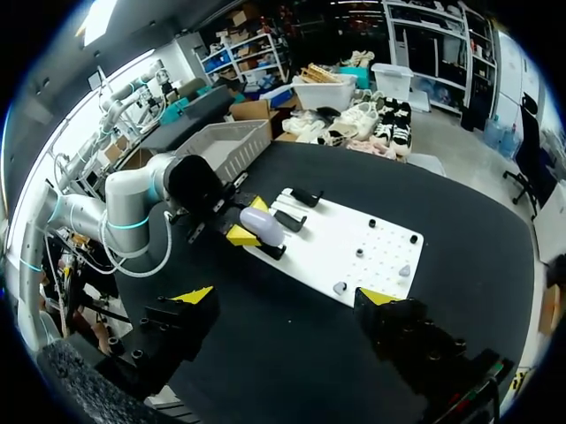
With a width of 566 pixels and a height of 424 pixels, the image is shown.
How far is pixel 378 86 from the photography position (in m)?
0.950

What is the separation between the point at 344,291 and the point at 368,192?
0.687 ft

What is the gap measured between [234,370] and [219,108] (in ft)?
5.087

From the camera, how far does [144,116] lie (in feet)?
9.033

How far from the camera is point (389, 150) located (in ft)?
2.046

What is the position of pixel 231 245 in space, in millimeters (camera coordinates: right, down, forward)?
(-114, 48, 369)

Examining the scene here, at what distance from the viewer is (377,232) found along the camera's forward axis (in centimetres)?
29.1

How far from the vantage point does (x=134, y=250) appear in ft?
0.952

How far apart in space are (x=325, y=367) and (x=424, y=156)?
1831mm

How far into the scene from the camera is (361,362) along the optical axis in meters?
0.193

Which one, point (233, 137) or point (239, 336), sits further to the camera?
point (233, 137)

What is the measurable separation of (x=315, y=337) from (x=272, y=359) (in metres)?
0.075

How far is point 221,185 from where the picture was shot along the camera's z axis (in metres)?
0.264

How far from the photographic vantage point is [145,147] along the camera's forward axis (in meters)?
1.382

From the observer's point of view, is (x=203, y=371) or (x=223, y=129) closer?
(x=203, y=371)

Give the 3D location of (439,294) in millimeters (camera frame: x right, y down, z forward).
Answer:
(241, 116, 206)

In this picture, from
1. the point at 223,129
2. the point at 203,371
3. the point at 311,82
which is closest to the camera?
the point at 203,371

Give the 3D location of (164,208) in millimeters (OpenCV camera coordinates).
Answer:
(-414, -43, 531)

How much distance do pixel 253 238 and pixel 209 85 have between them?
17.596 feet

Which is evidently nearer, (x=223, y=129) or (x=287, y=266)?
(x=287, y=266)

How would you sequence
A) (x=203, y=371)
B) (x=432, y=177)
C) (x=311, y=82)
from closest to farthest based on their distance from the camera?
(x=203, y=371)
(x=432, y=177)
(x=311, y=82)

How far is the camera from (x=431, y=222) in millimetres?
276

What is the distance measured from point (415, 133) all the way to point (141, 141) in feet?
11.910
